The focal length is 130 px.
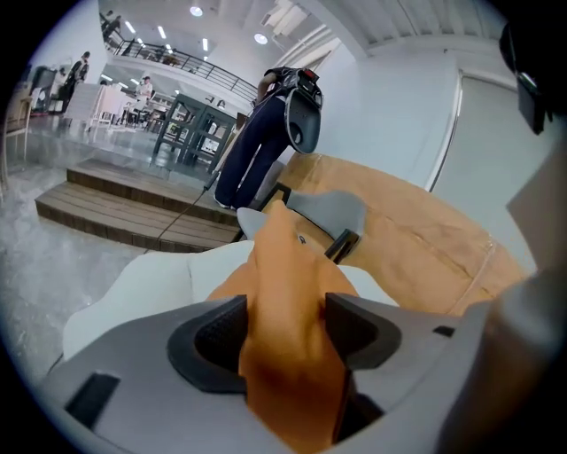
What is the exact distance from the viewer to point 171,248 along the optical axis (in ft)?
2.106

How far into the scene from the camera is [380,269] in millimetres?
562

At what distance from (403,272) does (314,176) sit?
877mm

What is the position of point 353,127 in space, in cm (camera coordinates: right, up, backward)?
(56.1, 82.4, -87.3)

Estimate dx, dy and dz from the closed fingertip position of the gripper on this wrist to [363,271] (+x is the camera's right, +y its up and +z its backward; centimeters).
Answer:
(19.4, -6.1, -19.8)

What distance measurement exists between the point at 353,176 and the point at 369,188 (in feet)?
0.469

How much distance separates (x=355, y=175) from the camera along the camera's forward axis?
30.38 inches

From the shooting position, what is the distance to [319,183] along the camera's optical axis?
0.968 metres

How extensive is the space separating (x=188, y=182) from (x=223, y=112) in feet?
3.139

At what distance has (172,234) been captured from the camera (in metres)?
0.661

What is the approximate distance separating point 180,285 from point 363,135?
4.166 feet

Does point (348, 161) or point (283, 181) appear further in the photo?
point (283, 181)

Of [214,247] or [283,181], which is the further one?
[283,181]

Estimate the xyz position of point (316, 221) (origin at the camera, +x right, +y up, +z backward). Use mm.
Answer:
(185, 38, -775)

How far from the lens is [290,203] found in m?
0.806

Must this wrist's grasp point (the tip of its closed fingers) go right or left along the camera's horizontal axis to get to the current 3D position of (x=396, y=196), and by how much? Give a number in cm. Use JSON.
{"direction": "right", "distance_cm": 57.1}

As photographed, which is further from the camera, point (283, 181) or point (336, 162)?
point (283, 181)

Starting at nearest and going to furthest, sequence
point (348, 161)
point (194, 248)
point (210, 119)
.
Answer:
point (194, 248) → point (348, 161) → point (210, 119)

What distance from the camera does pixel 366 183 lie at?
70.8cm

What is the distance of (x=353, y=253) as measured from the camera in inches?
26.97

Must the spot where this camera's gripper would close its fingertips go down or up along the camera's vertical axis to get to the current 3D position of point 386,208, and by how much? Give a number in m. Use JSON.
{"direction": "up", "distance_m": 0.152}

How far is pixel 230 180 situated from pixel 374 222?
1.027 m

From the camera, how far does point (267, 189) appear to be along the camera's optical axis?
1418mm

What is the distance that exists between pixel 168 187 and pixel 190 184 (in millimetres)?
225

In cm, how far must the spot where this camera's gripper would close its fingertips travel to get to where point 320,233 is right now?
79.3

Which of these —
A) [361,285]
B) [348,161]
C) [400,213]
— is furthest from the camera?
[348,161]

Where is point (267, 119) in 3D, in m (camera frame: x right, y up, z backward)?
(-0.129, 0.765, -0.787)
